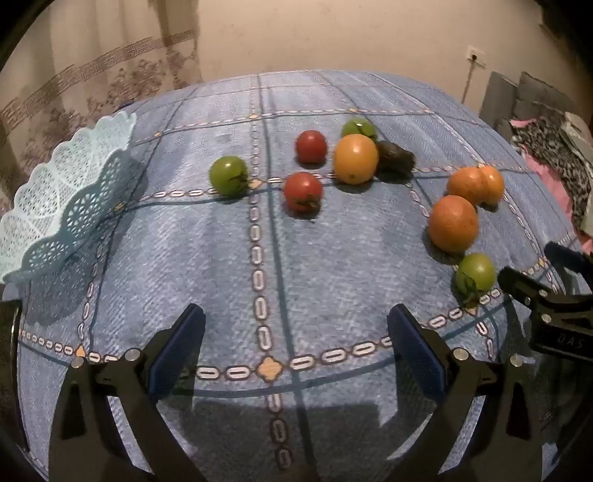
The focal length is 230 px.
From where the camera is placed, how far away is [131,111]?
312 millimetres

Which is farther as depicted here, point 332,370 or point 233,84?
point 233,84

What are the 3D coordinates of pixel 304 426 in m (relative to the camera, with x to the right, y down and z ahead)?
(0.005, 0.085, 0.081)

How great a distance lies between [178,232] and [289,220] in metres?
0.08

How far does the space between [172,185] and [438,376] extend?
21.2cm

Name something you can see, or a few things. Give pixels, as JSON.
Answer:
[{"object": "basket", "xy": [56, 193]}]

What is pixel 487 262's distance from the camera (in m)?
0.10

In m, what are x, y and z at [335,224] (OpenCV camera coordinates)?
(0.027, -0.012, 0.148)

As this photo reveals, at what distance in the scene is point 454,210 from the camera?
11.4 centimetres

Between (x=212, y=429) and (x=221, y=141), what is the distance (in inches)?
9.49

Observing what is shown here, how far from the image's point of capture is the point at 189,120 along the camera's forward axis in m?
0.25

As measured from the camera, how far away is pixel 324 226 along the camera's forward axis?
147 mm

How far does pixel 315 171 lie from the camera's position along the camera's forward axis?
180 millimetres

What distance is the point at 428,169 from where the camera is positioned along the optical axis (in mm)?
186

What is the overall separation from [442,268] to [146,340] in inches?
7.34

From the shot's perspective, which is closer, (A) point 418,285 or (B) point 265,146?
(A) point 418,285

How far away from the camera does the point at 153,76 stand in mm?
471

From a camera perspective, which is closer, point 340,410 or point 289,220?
point 340,410
